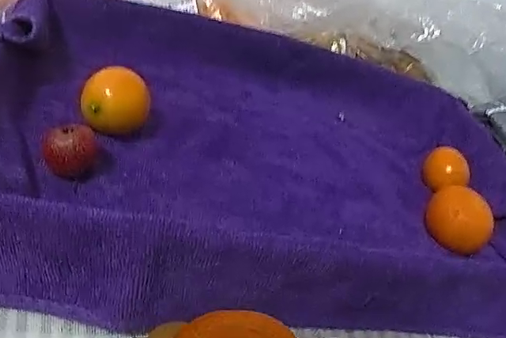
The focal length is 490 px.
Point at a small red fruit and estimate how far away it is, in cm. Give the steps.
Position in the image: (69, 150)
Opposite edges: (70, 125), (70, 179)
Span in the image = 179 − 125 = 54 px
Physical span ≈ 2.2 cm
Depth = focal length × physical span ÷ span in the image = 490 × 2.2 ÷ 54 = 20.0 cm
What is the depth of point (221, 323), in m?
0.111
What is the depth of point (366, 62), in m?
0.338
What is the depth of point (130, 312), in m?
0.154
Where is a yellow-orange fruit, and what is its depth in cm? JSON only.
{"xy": [116, 100], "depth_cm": 21.4}
